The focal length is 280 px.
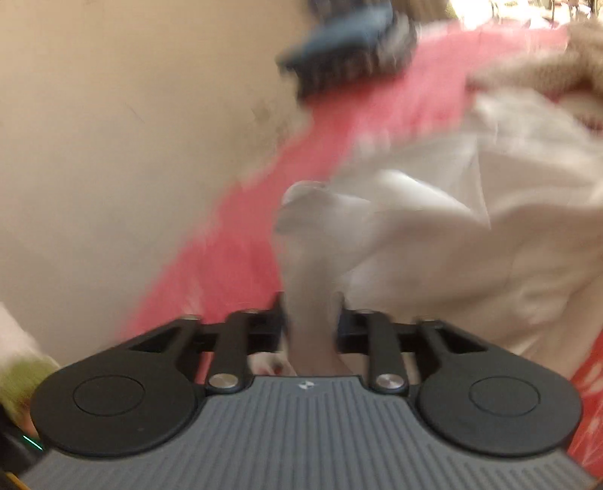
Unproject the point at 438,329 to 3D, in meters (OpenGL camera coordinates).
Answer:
(0.044, -0.029, -0.081)

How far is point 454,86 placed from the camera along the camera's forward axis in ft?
1.168

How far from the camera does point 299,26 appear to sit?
1162mm

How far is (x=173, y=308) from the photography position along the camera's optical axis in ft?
1.260

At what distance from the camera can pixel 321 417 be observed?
0.154ft

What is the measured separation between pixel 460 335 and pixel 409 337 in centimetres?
1.7

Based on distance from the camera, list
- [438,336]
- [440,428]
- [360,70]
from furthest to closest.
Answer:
[360,70], [438,336], [440,428]

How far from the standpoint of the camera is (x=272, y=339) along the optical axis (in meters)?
0.092

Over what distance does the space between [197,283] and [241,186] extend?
0.206 m

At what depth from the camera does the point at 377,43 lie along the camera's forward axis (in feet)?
1.393

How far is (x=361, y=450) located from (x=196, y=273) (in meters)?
0.408

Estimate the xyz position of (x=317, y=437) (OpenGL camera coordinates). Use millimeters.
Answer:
(2, -36, -42)

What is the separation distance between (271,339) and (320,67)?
20.33 inches

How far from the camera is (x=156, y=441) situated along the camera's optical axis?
0.118 feet

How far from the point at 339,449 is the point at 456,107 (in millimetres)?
414

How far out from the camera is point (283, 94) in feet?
4.164

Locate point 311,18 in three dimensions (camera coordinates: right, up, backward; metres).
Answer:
(0.033, 1.208, -1.171)

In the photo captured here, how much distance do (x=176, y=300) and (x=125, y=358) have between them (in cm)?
36.9

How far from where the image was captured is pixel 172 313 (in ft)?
1.233

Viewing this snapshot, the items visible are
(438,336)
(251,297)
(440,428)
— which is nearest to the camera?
(440,428)

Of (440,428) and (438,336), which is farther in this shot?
(438,336)

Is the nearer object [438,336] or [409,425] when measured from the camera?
[409,425]

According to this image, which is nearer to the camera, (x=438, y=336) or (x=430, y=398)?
(x=430, y=398)
